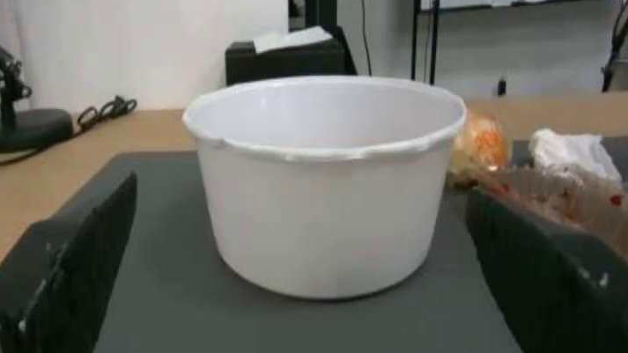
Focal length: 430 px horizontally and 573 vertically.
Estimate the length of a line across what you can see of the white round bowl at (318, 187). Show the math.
True size ≈ 17.3 cm
Opposite edges: (204, 187), (442, 187)
Size in pixels = 442 − 204 = 238 px
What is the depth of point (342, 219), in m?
0.276
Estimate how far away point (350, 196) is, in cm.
26.9
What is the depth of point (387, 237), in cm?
29.0
